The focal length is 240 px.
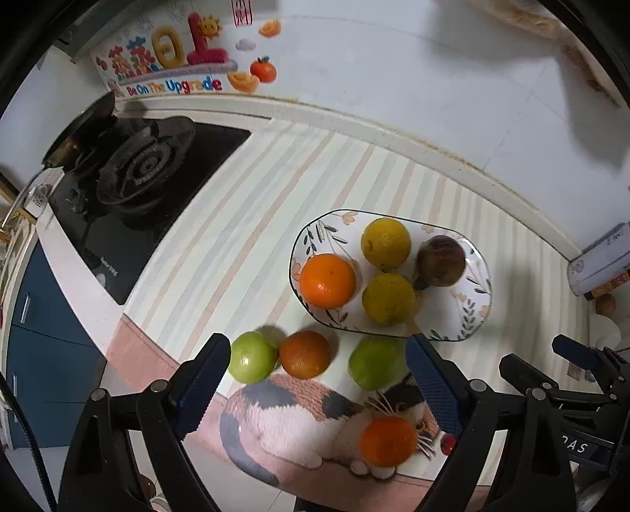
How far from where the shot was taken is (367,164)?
0.39 metres

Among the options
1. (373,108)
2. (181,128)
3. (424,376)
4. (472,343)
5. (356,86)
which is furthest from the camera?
(181,128)

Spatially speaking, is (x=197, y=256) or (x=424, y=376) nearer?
(x=424, y=376)

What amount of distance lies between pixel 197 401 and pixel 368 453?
0.22 metres

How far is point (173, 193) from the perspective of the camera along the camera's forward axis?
36.6cm

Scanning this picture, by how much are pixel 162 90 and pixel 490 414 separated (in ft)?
2.82

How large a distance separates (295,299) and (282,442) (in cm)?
18.6

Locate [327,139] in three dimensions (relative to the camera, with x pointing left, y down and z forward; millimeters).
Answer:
(-20, -243, 412)

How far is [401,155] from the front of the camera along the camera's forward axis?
0.40 metres

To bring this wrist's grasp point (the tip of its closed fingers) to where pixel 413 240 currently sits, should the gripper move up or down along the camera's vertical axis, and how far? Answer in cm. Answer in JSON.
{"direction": "up", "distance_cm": 7.3}

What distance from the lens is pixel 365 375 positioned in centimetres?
22.9

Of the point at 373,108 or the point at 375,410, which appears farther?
the point at 373,108

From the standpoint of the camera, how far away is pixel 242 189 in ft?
1.21

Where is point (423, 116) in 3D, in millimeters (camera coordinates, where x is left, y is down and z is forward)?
(-176, -249, 314)

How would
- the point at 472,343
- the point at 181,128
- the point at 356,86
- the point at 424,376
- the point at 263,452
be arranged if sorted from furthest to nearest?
the point at 181,128 > the point at 356,86 > the point at 472,343 > the point at 263,452 > the point at 424,376

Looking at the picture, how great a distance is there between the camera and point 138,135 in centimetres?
37.9

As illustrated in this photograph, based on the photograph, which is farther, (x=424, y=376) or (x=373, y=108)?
(x=373, y=108)

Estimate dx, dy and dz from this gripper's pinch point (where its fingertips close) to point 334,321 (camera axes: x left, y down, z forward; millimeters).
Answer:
(-21, 26, 141)

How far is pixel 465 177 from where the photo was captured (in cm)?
36.1

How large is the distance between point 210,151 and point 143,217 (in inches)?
7.16

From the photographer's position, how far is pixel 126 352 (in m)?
0.27

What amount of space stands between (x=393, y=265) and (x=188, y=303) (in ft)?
0.90

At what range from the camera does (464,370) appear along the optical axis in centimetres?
26.5

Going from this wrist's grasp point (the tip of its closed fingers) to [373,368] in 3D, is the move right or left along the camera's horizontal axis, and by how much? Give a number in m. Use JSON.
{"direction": "right", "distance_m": 0.058}

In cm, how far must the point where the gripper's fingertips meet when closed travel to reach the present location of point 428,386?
6.7

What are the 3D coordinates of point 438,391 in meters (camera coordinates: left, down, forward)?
(-0.047, 0.048, 0.076)
